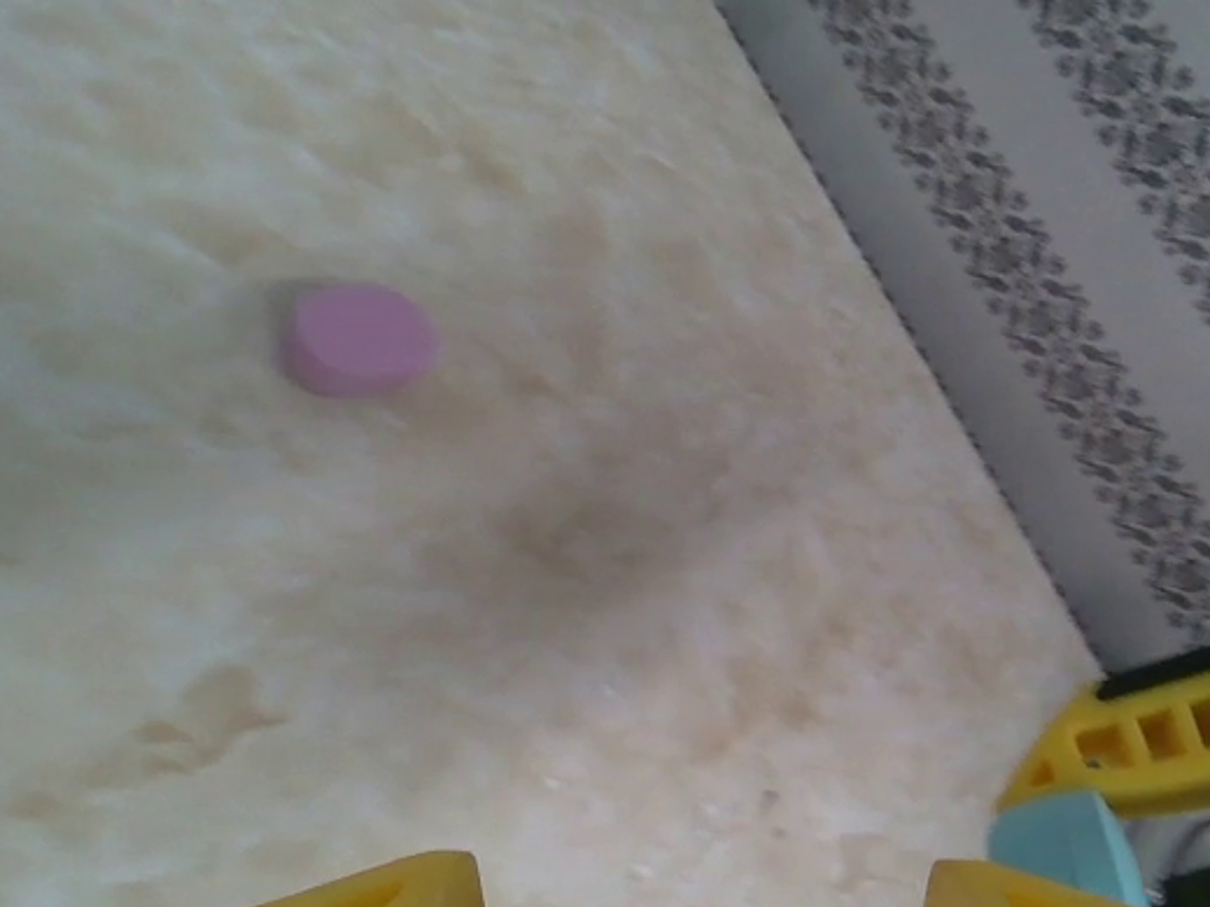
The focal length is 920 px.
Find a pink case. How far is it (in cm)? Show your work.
Pixel: (360, 339)
Opposite edges: (356, 283), (356, 397)
Size in pixels = 397 - 283 = 114 px
Physical size ~ 4.7 cm
Depth = focal length * physical size / size in pixels = 920 * 4.7 / 114 = 37.9 cm
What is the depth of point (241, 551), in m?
0.33
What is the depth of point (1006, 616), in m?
0.66
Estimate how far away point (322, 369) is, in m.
0.35
